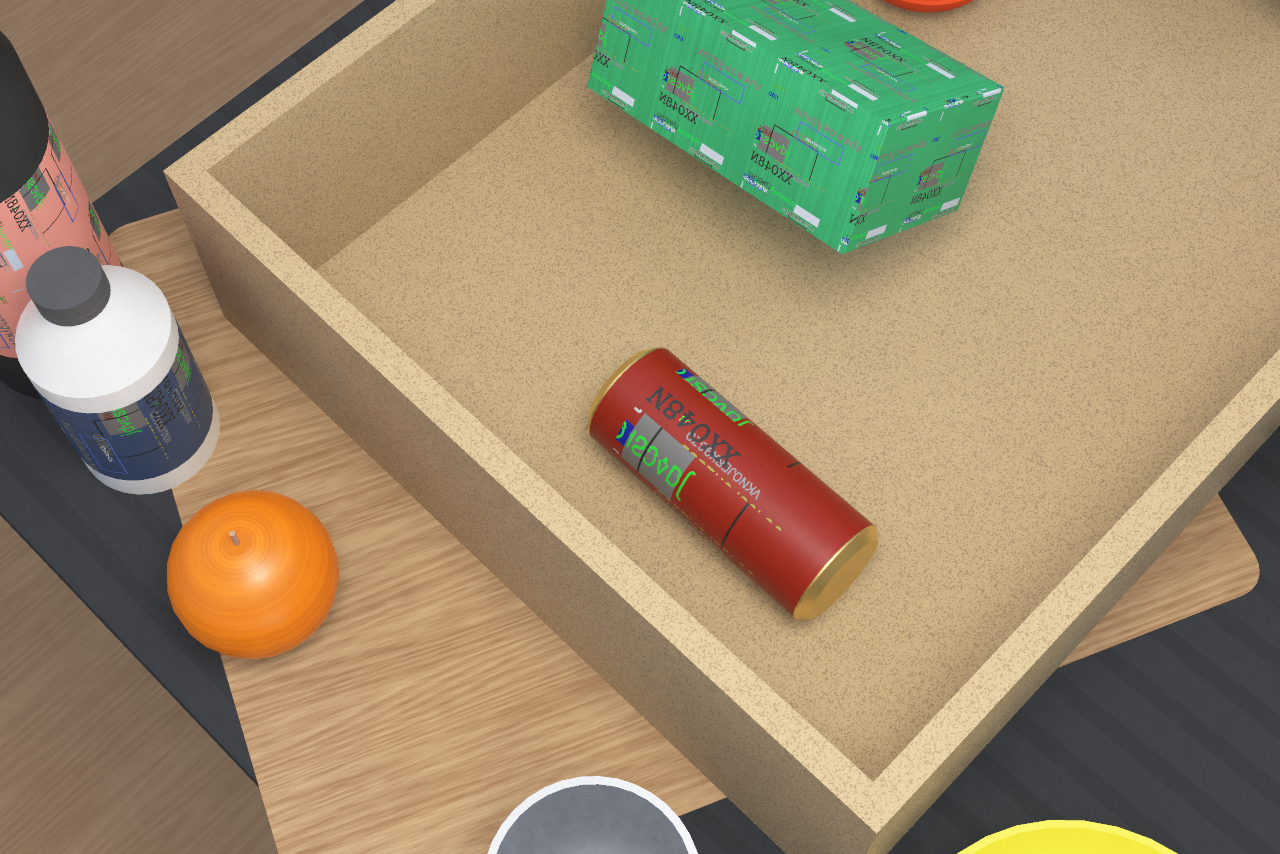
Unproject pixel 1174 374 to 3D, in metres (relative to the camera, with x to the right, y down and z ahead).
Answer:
(0.255, -0.025, 0.805)

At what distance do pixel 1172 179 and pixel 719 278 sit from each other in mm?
239

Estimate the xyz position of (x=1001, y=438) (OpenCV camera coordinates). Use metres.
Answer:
(0.169, 0.005, 0.789)

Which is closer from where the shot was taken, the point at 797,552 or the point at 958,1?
the point at 797,552

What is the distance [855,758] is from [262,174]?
363mm

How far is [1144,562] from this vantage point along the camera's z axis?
71.1cm

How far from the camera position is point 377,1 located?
914 millimetres

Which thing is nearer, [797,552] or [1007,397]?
[797,552]

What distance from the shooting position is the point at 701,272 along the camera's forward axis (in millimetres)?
831

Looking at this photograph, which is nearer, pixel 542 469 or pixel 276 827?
pixel 276 827

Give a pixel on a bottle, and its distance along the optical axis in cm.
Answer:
(115,372), 69.4 cm

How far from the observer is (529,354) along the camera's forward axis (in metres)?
0.809

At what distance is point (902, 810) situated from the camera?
60.6 cm

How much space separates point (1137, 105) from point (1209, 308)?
125 millimetres

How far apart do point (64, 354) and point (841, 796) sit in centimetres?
35.7

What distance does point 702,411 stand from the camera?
0.736 m

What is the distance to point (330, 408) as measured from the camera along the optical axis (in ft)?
2.567

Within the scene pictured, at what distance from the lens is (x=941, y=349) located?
0.811m
